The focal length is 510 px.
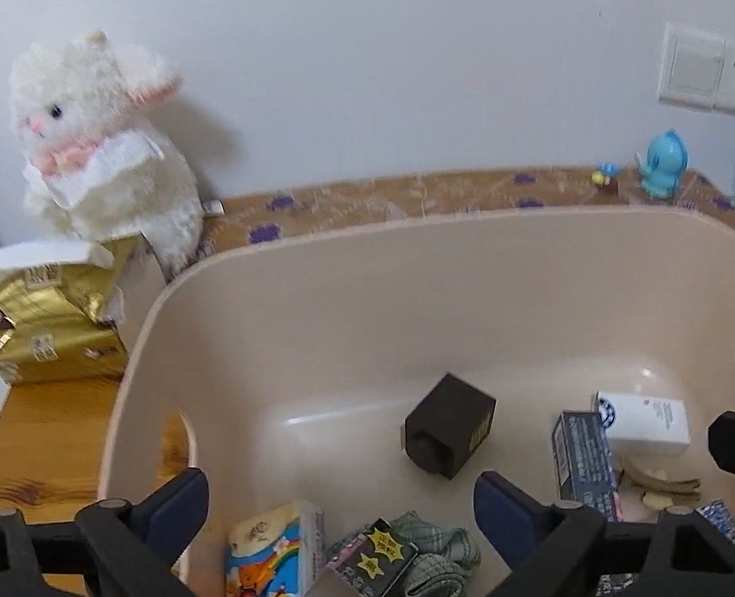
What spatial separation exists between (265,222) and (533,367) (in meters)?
0.294

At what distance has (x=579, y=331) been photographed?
0.940 feet

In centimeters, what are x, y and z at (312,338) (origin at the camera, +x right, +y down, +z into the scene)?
(-2.9, 2.1, 26.8)

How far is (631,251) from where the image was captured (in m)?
0.256

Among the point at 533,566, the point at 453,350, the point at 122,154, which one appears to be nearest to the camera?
the point at 533,566

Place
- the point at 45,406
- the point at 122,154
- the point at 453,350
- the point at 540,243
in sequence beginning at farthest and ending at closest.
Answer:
the point at 122,154, the point at 45,406, the point at 453,350, the point at 540,243

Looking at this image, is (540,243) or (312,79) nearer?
(540,243)

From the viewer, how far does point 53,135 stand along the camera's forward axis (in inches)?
13.20

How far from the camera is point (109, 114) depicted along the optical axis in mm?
350

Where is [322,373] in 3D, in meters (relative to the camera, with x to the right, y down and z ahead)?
(-0.025, 0.042, 0.284)

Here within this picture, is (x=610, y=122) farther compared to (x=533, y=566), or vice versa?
(x=610, y=122)

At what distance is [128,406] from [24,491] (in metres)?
0.193

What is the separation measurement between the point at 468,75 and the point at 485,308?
30.4 cm

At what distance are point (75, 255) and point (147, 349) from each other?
0.143 meters

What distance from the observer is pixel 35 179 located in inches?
14.02

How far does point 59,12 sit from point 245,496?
17.98 inches

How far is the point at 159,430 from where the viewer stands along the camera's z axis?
0.189 m

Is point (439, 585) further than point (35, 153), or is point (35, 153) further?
point (35, 153)

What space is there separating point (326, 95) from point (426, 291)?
293mm

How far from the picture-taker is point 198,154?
1.604 feet

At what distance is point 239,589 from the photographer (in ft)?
0.641

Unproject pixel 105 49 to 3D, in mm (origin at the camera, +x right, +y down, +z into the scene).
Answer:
(-205, -208, 336)

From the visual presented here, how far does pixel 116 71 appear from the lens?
0.344m
